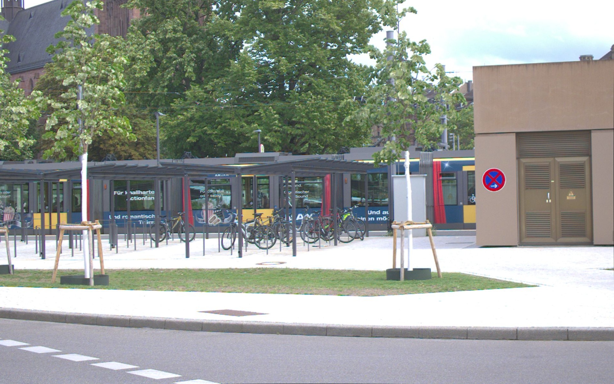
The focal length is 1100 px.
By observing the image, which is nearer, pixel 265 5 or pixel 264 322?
pixel 264 322

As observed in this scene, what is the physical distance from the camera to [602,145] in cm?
2714

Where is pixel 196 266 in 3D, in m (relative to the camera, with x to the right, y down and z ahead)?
(-2.63, 1.89, 26.57)

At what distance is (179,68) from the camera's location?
7635 centimetres

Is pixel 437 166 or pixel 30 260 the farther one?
pixel 437 166

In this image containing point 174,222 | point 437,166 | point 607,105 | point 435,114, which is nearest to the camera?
point 435,114

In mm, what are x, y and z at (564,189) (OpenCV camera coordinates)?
(6495, 30, 27402)

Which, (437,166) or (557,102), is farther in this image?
(437,166)

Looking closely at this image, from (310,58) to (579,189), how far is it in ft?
151

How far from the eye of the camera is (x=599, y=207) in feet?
89.1

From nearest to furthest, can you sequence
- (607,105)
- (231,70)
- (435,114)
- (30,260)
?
(435,114) < (607,105) < (30,260) < (231,70)

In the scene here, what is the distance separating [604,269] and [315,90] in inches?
2169

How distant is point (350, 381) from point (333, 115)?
2544 inches

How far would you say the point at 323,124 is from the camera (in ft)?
235

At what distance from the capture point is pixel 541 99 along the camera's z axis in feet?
89.3

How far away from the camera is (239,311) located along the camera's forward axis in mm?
13828

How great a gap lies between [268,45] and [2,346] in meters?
63.1

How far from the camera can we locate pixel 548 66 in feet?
89.2

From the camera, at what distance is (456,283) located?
768 inches

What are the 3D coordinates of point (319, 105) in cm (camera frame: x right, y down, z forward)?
(94, -532, 7129)

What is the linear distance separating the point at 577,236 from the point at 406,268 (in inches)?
291

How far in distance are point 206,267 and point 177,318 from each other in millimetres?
13774

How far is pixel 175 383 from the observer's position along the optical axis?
28.2 feet
